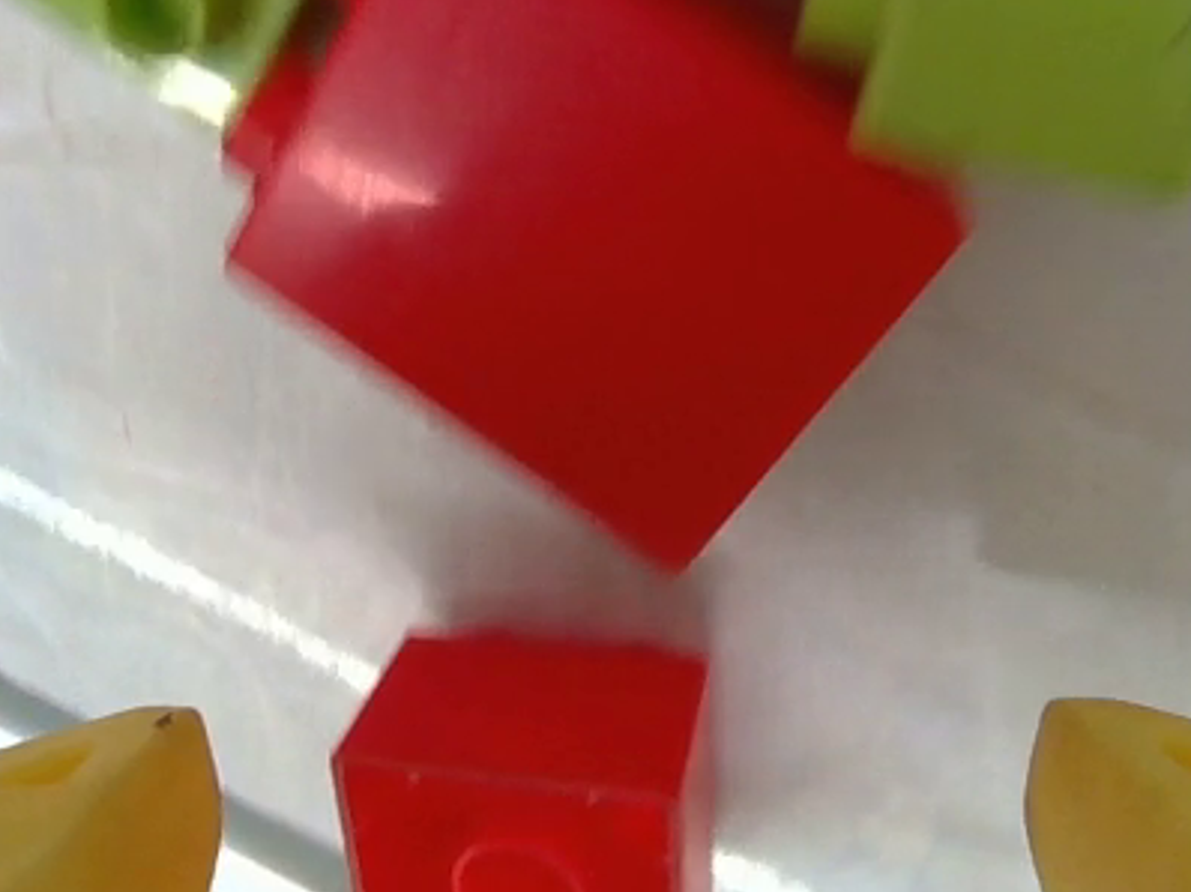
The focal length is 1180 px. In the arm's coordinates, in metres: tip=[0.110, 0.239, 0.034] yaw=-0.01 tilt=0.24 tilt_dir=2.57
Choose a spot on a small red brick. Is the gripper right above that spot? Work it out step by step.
Small red brick: pixel (528, 827)
Where the gripper would land: (671, 581)
Offset right in the picture ≈ -0.010 m
Offset up in the picture ≈ -0.013 m
Picture right, in the arm's axes = (cos(yaw), sin(yaw)) = (cos(-0.01), sin(-0.01)) = (1.000, -0.010)
Picture up, in the arm's axes = (-sin(yaw), cos(yaw)) = (0.010, 1.000)
Move = offset right × picture right + offset up × picture up = -0.010 × (1.000, -0.010) + (-0.013) × (0.010, 1.000) = (-0.010, -0.013) m
New position = tip + move = (0.110, 0.239) + (-0.010, -0.013) = (0.100, 0.226) m
Distance to move = √((-0.010)² + (-0.013)²) = 0.016 m
Lined up (within 0.02 m)? 0.016 < 0.02, so yes
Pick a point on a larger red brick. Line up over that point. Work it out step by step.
Larger red brick: pixel (585, 211)
Where the gripper would land: (671, 581)
Offset right in the picture ≈ -0.001 m
Offset up in the picture ≈ 0.046 m
Picture right, in the arm's axes = (cos(yaw), sin(yaw)) = (cos(-0.01), sin(-0.01)) = (1.000, -0.010)
Picture up, in the arm's axes = (-sin(yaw), cos(yaw)) = (0.010, 1.000)
Move = offset right × picture right + offset up × picture up = -0.001 × (1.000, -0.010) + 0.046 × (0.010, 1.000) = (-0.001, 0.046) m
New position = tip + move = (0.110, 0.239) + (-0.001, 0.046) = (0.109, 0.285) m
Distance to move = √((-0.001)² + 0.046²) = 0.046 m
Lined up before moving (within 0.02 m)? 0.046 ≥ 0.02, so no
